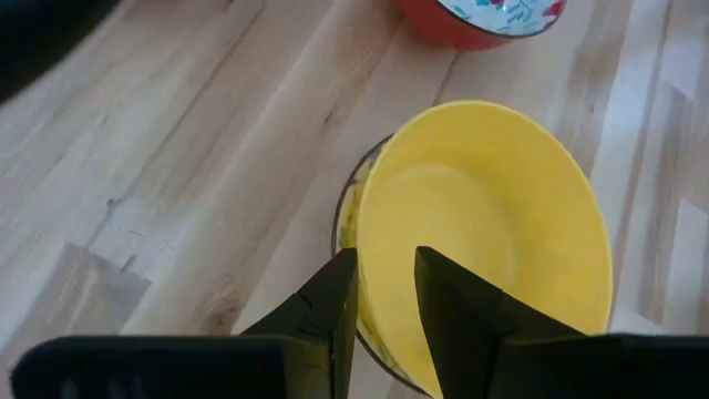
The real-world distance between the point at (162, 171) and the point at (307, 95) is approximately 3.5 in.
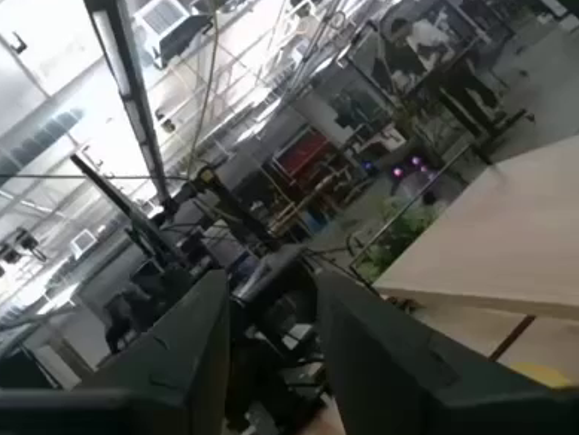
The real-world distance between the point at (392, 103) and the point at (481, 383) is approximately 195.7 in.
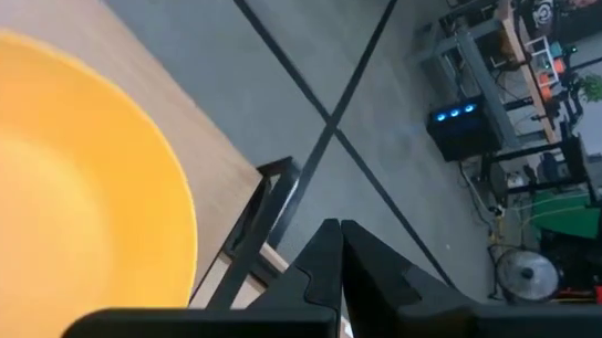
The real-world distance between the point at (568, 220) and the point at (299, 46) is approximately 147.5 in.
